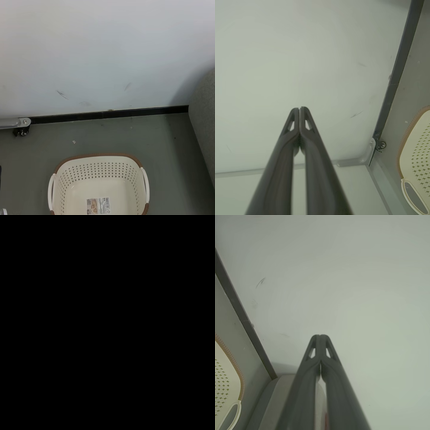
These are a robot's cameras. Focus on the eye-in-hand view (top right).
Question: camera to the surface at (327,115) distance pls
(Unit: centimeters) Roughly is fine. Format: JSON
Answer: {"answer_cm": 72}

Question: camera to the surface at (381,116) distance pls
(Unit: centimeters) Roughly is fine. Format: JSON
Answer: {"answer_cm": 80}

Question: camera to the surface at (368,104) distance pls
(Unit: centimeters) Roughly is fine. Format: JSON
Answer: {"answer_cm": 73}

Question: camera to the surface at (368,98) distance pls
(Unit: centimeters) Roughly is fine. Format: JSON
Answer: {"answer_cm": 71}

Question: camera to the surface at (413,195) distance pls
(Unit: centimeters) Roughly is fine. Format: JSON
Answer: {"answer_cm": 50}

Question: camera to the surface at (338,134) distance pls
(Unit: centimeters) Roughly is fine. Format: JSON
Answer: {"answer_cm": 81}

